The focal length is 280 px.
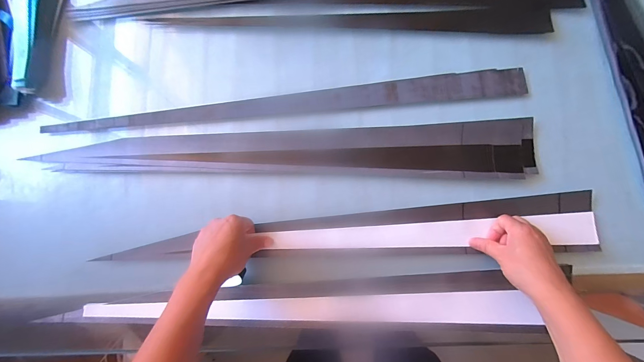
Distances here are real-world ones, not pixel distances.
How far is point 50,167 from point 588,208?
92.3cm

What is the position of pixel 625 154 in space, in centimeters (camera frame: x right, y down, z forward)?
(49.1, -4.3, 44.7)

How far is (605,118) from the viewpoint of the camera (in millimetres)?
464

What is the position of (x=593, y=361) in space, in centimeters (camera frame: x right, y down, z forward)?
(26.7, 17.8, 27.1)

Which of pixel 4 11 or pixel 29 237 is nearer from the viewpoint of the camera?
pixel 29 237

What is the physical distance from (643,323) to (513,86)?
657 mm

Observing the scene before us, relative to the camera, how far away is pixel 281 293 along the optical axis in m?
0.46

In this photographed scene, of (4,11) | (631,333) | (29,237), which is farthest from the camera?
(631,333)

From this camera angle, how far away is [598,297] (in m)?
0.71

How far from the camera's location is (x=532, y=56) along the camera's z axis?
48.3 centimetres

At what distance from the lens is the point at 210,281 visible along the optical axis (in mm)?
328

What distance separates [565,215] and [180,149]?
2.112ft

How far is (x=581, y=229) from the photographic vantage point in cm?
43.1

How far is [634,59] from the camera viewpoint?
0.47 metres

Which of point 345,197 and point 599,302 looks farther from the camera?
point 599,302

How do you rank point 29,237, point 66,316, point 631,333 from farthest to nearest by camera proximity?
point 631,333 > point 29,237 > point 66,316

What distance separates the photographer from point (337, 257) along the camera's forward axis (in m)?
0.50

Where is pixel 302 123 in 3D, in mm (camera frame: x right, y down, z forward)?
(-33, -102, 484)

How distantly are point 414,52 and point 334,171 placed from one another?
0.882 ft

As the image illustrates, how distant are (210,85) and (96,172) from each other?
0.25 meters

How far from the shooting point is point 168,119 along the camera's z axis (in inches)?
19.46

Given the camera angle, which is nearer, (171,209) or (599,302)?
(171,209)

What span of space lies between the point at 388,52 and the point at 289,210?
13.28 inches
